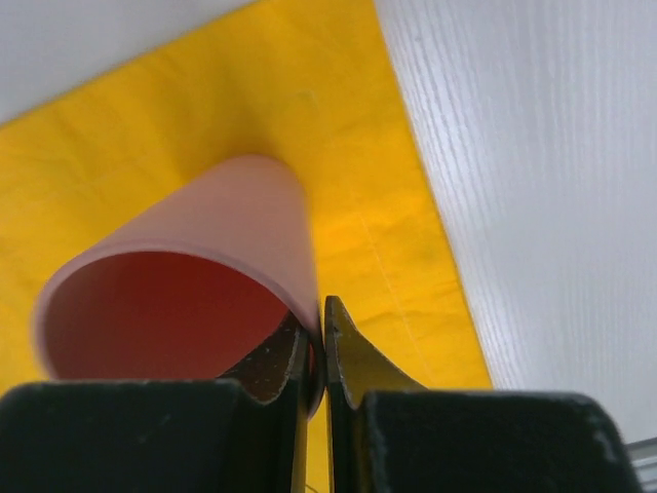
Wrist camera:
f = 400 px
Q: At what distance from the camera does the spot at (27, 157) appear? Measure in centimetres.
A: 21cm
Q: distance camera the cup near (195, 288)
Measure in centimetres.
A: 18cm
Q: Along the viewing direction, how far away is the spot at (163, 405)? Measure in centimetres.
A: 3cm
Q: Work out how much farther the spot at (350, 262) lies from the camera than the spot at (409, 148) does. Measure in centimetres.
A: 3cm
